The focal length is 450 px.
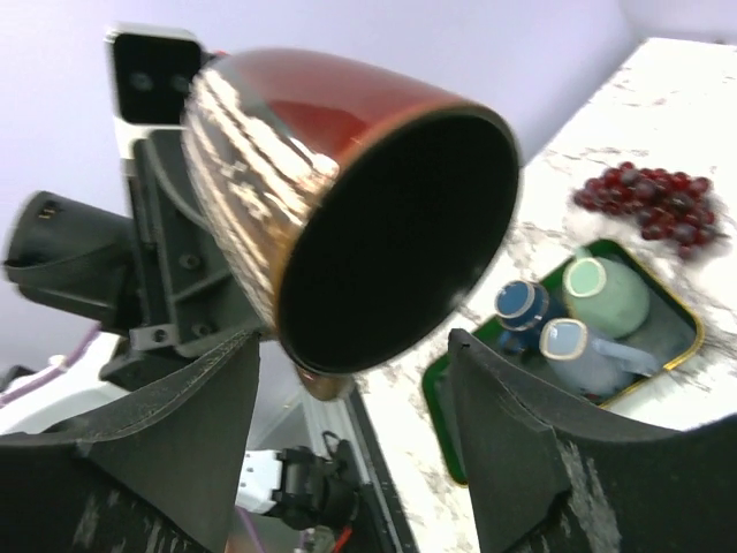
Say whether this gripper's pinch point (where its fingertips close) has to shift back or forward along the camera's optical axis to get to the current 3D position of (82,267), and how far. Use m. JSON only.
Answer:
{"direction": "forward", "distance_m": 0.099}

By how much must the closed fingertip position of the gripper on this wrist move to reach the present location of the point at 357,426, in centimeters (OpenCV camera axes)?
(-1.6, 21.4, 56.5)

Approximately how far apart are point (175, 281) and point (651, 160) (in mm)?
600

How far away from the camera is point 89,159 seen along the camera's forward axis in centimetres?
58.8

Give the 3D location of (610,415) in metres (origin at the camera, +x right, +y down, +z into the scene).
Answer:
(0.042, 0.024, 0.078)

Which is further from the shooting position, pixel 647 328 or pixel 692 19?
pixel 692 19

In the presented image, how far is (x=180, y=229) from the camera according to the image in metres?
0.19

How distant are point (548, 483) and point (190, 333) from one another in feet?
0.52

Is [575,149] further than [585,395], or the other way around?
[575,149]

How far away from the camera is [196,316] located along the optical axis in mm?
190

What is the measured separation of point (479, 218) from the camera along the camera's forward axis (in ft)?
0.45

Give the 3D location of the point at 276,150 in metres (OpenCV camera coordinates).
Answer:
(-0.019, -0.026, 0.091)

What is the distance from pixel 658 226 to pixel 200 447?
50.7 centimetres

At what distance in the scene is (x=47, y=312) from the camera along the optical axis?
66.6cm

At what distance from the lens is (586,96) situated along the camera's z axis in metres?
0.74

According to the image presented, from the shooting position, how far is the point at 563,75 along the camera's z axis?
71.1 cm

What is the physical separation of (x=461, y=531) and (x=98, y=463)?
0.54 m

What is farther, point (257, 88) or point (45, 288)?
point (45, 288)

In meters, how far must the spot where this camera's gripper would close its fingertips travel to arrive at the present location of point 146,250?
0.11

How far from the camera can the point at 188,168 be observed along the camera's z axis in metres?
0.19

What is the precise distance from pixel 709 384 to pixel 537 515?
0.45 meters

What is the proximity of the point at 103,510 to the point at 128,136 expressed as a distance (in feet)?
0.64

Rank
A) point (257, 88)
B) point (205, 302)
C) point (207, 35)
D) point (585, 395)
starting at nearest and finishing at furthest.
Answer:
1. point (257, 88)
2. point (205, 302)
3. point (585, 395)
4. point (207, 35)

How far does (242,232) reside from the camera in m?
0.10

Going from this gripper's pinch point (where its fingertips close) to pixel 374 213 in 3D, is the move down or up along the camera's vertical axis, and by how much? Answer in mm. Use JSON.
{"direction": "up", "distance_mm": 40}

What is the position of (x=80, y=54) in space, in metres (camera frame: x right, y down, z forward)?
(-0.345, -0.265, 0.529)

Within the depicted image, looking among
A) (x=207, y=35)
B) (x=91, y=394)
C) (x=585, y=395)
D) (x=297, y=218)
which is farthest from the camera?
(x=207, y=35)
